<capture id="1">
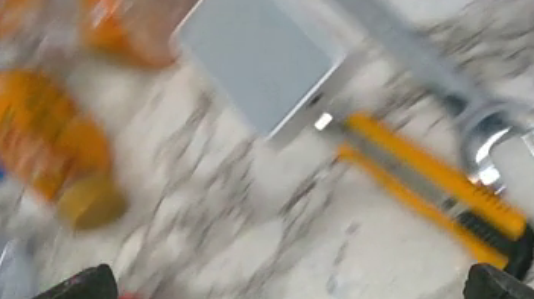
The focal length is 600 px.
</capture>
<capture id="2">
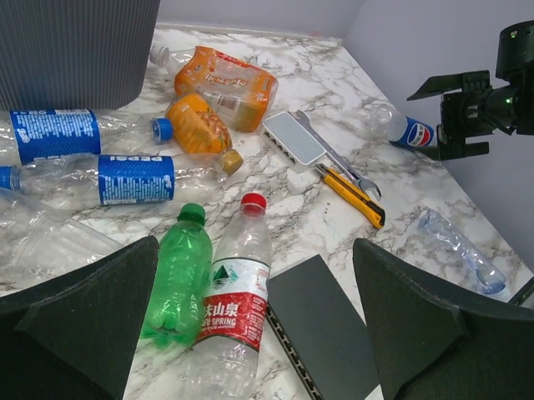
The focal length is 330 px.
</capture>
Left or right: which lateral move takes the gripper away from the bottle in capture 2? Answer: right
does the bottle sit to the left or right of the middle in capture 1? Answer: left
